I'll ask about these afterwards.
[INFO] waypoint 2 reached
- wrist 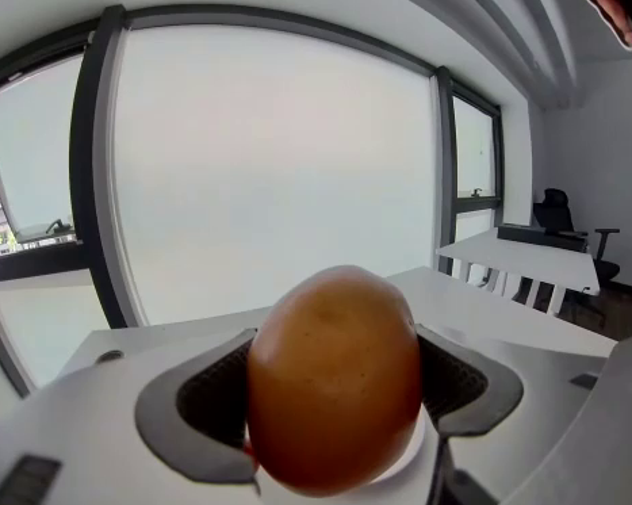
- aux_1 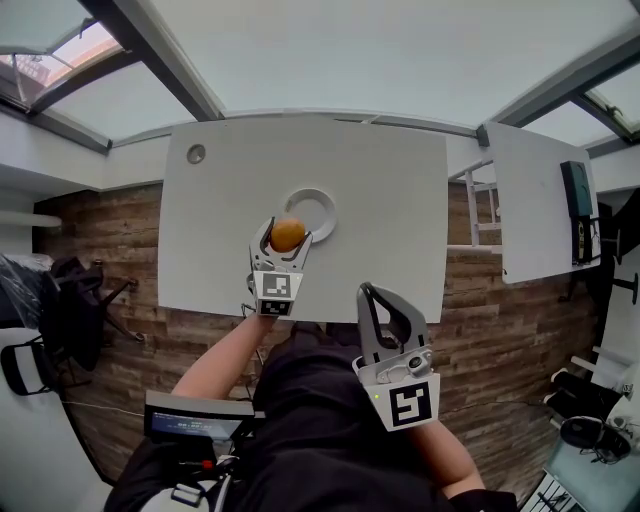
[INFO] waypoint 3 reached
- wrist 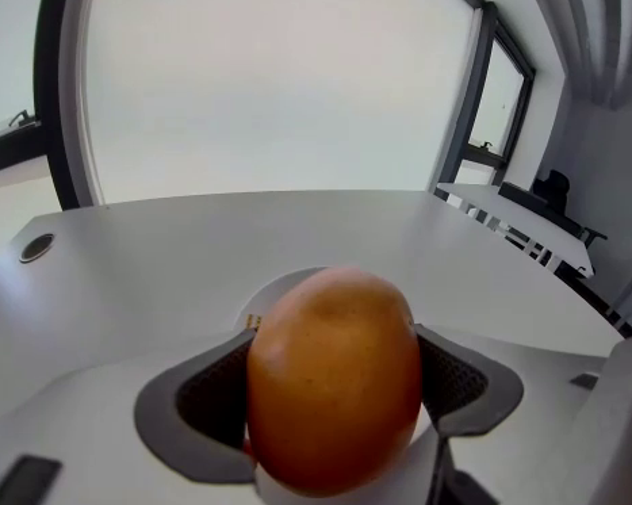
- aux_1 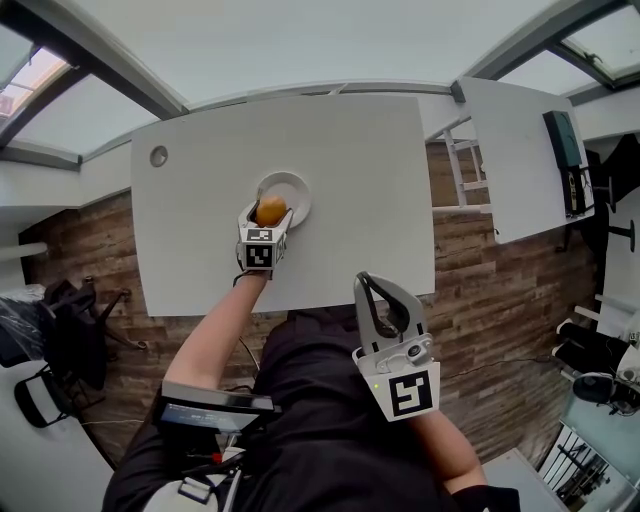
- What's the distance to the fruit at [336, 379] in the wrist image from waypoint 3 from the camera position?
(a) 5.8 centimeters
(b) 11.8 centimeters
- a
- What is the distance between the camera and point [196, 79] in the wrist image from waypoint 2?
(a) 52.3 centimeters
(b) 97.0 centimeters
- a
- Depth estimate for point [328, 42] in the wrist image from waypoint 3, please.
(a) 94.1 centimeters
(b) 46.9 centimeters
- b
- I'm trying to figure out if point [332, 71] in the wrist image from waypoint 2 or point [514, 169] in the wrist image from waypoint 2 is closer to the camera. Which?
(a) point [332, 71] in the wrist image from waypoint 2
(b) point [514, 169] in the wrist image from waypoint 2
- a
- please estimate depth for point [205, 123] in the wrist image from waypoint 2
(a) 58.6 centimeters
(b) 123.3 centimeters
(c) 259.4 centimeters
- a
